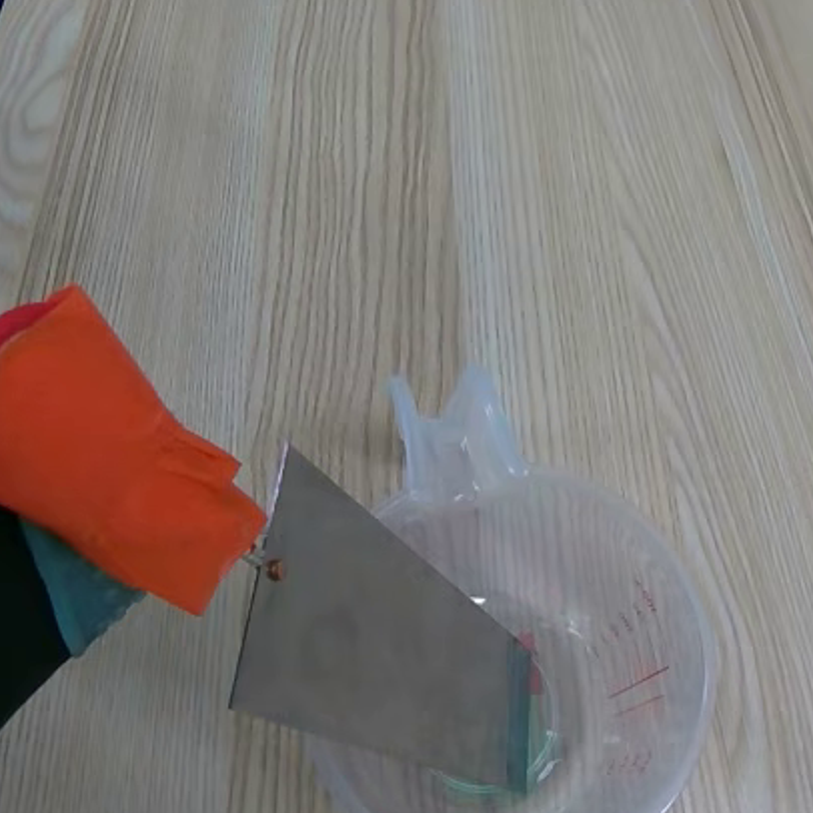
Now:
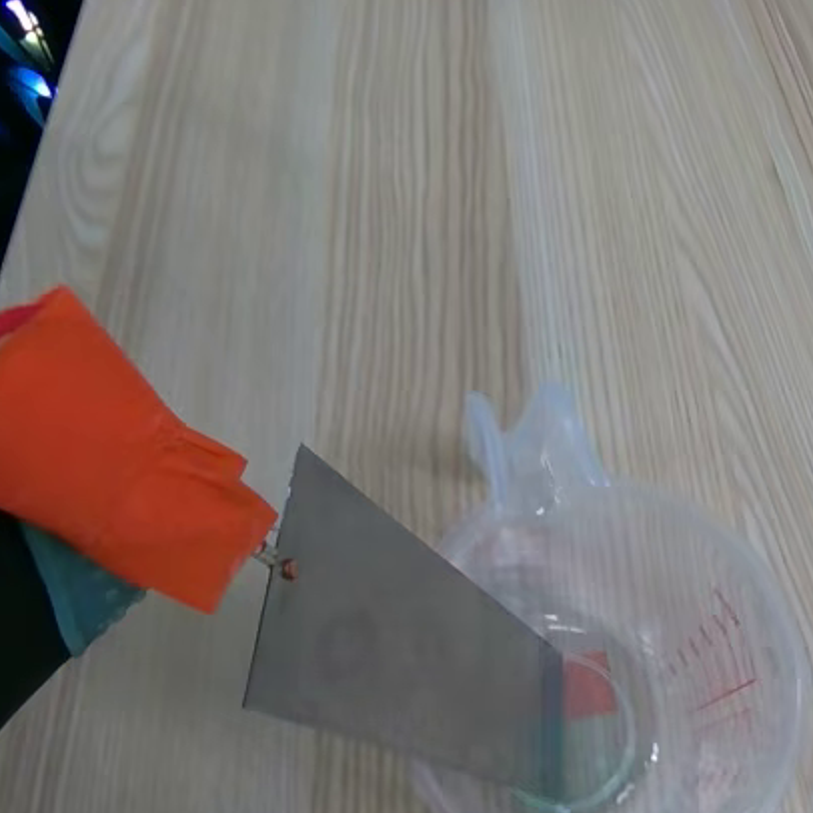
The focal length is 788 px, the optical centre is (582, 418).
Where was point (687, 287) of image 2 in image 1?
[630, 269]
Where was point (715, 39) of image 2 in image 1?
[670, 18]
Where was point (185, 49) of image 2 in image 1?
[121, 18]
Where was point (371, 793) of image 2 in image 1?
[290, 775]
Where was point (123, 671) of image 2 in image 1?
hidden
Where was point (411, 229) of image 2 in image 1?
[350, 208]
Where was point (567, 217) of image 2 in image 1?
[510, 197]
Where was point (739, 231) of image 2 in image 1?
[685, 213]
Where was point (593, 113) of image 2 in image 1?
[542, 91]
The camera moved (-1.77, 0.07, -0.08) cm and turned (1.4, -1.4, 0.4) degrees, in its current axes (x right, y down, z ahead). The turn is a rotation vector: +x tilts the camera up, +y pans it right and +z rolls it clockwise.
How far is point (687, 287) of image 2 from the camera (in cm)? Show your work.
Same point in image 1: (630, 269)
Lens distortion: small
Corrected for the turn = (630, 269) rotated by (-1.4, 1.4, -0.4) degrees = (648, 288)
Shift in x = 648 - 687 = -39 px
Pixels from centre = 648 - 582 = 66 px
Depth = (focal length × move right - pixels from centre × move ahead) / shift = (788 × (-1.77) - 66 × (-0.08)) / (-39) = (-1394.76 - (-5.28)) / (-39) = -1389.48 / (-39) = 35.6 cm
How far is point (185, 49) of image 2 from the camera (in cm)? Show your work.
Same point in image 1: (121, 18)
Lens distortion: too large to triangulate
Depth ≈ 37.8 cm
